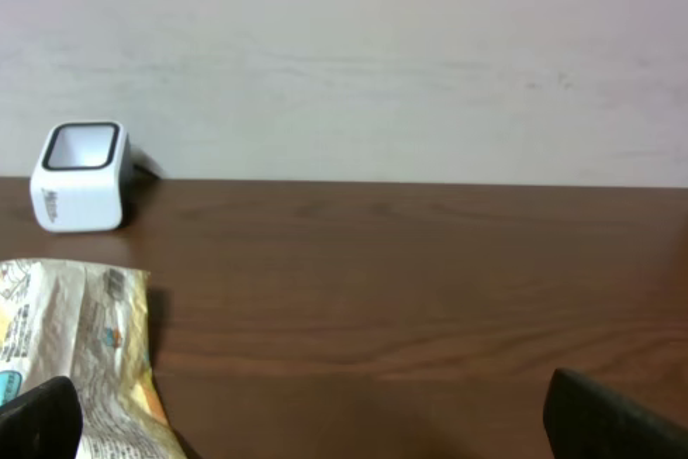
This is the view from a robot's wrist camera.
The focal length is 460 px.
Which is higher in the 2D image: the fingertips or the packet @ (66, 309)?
The packet @ (66, 309) is higher in the 2D image.
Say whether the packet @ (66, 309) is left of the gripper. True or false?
True.
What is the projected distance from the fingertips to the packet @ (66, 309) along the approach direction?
0.157 metres or so.
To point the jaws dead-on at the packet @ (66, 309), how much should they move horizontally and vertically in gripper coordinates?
It's 0.142 metres left and 0.071 metres down in the gripper's frame.
